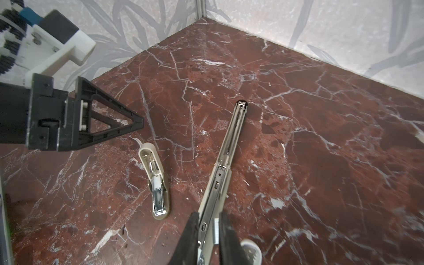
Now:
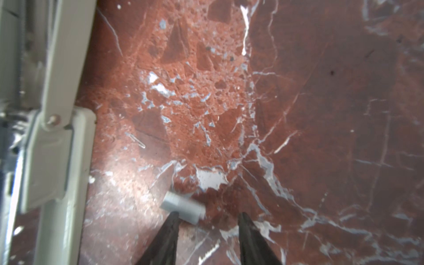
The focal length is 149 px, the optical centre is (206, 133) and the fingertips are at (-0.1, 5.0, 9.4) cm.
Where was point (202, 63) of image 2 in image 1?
[269, 158]
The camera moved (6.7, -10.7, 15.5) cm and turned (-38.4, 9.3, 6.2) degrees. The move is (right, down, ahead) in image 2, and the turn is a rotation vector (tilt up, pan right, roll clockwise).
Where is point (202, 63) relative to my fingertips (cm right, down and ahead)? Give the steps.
In image 1: (269, 158)
Lens distortion: small
Without the rotation = (269, 158) rotated by (38.4, -9.3, -6.2) degrees = (244, 46)
Shift in x = 244 - 202 = 42 px
Pixels from centre = 244 - 206 = 38 px
Depth = (focal length · move right - pixels from centre · move ahead) / shift = (149 · 6.7 - 38 · 15.5) / 42 = (998.3 - 589) / 42 = 409.3 / 42 = 9.7 cm
Right of the camera ≈ -0.3 cm
Down from the camera ≈ -4.3 cm
From the fingertips = (right, down, depth) - fingertips = (-0.3, -4.3, 9.7) - (-0.1, 5.0, 9.4) = (-0.2, -9.3, 0.3) cm
Between the fingers? no
